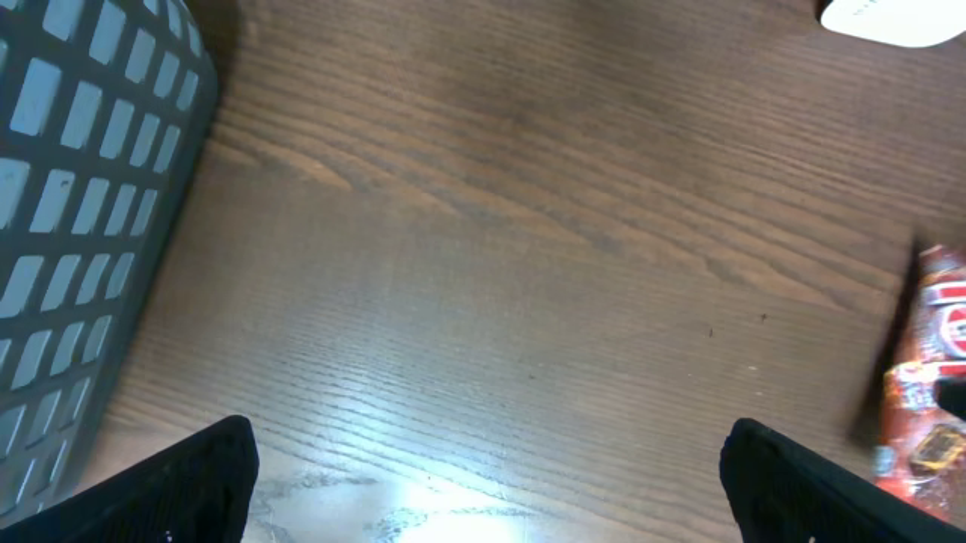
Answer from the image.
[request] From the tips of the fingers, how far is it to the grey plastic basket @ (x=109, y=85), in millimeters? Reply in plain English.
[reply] Straight-line range from the fingertips to the grey plastic basket @ (x=109, y=85): 221 millimeters.
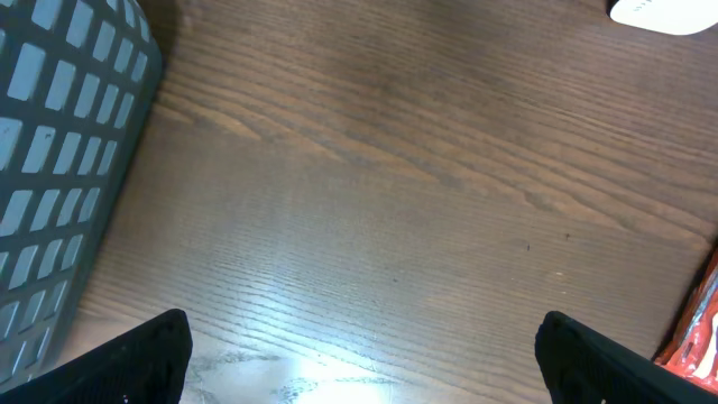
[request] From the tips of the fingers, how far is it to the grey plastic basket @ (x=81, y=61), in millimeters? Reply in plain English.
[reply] Straight-line range from the fingertips to the grey plastic basket @ (x=81, y=61): 221 millimeters.
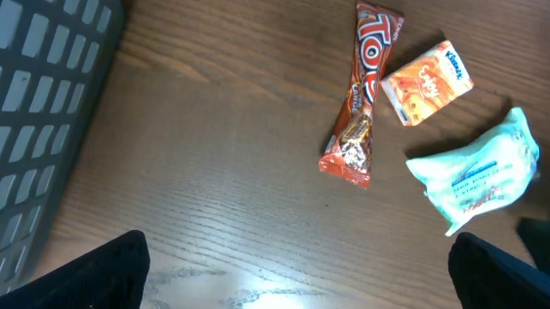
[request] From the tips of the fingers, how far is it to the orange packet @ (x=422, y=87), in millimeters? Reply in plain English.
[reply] Straight-line range from the fingertips to the orange packet @ (x=422, y=87): 247 millimeters.
